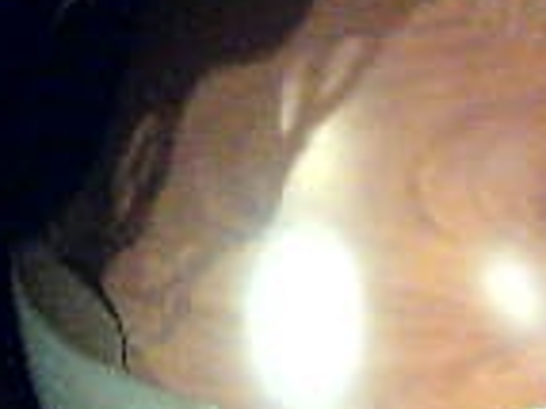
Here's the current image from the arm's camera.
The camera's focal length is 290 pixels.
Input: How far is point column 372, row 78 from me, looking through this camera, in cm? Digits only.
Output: 8.5
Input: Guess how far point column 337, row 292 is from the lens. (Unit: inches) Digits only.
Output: 4.5
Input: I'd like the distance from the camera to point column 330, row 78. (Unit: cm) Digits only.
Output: 8.8
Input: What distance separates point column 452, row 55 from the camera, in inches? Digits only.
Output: 3.0
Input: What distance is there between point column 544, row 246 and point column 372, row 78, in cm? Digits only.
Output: 11.0
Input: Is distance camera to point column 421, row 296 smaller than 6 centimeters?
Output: No
